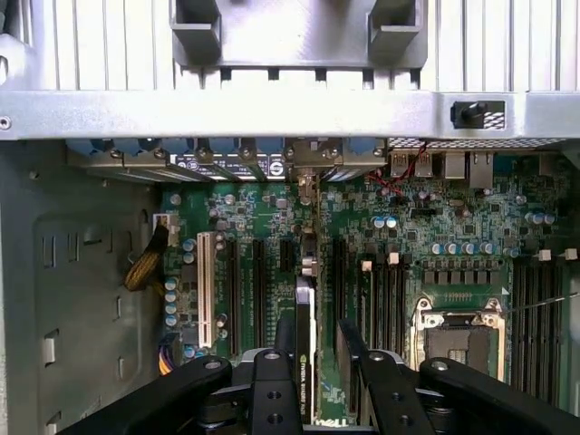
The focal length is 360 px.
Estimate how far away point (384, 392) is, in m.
0.08
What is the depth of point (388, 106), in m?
0.12
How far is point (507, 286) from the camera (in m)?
0.28
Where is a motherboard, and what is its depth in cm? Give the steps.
Pixel: (428, 260)
Edges: (164, 313), (560, 277)
Apparent span = √((560 - 164)² + (313 - 277)²) = 398 px
True span ≈ 31.1 cm
Distance = focal length · true span / apparent span = 360 · 31.1 / 398 = 28.1 cm
